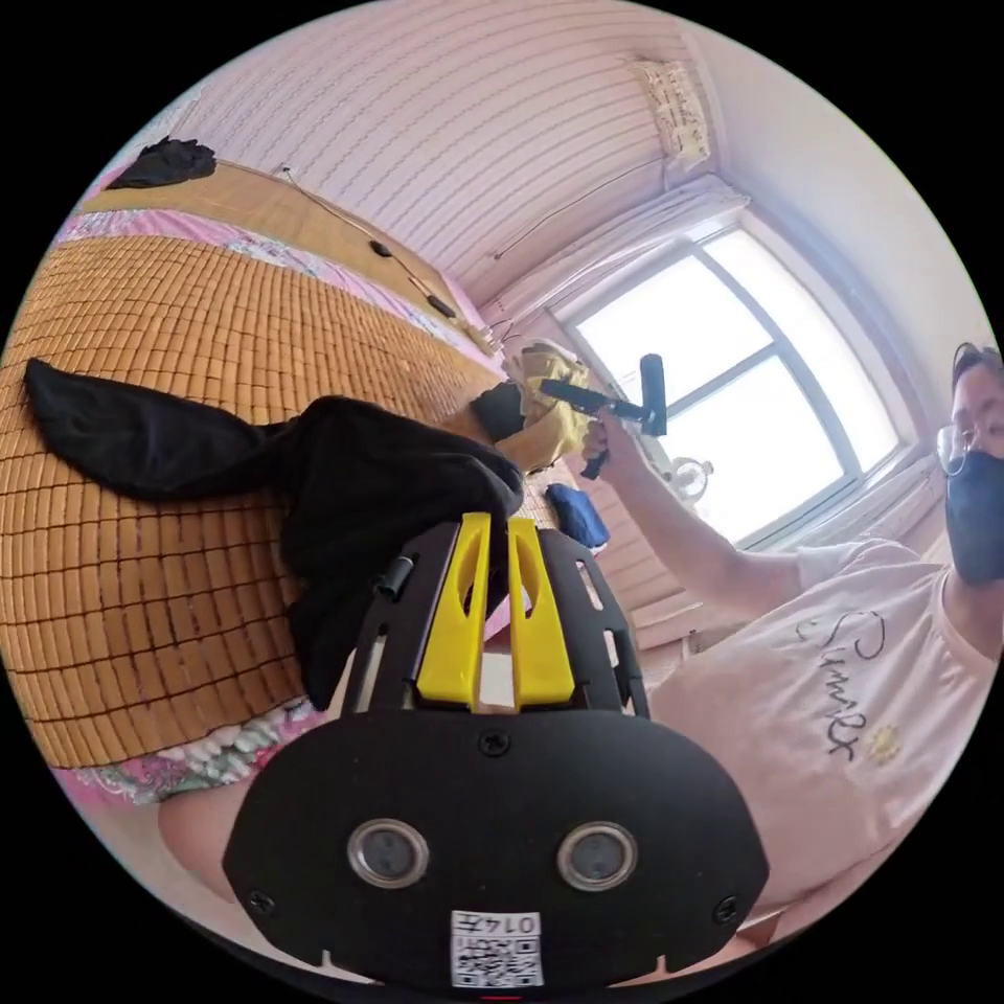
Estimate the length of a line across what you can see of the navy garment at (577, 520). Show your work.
Actual size: about 23.4 cm
Endpoints: (557, 483), (593, 547)
Size in the image = sqrt((593 - 557)^2 + (547 - 483)^2) = 73 px
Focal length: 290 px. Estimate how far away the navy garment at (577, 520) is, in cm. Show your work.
Distance = focal length * actual size / size in the image = 290 * 23.4 / 73 = 93.0 cm
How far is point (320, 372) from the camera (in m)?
0.407
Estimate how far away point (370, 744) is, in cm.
4.3
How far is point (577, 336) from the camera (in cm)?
189.7
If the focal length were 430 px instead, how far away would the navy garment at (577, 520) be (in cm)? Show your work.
Distance = focal length * actual size / size in the image = 430 * 23.4 / 73 = 137.8 cm
